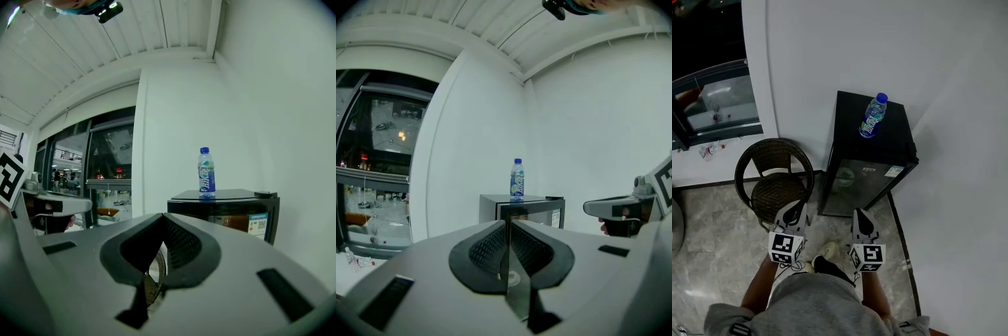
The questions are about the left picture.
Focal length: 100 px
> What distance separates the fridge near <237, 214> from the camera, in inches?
10.0 inches
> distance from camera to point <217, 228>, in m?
0.065 metres
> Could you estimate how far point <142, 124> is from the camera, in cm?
83.9 centimetres
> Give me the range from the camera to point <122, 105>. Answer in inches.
45.1 inches
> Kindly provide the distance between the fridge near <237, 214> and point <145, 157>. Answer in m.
0.728 metres
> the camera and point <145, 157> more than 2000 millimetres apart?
no
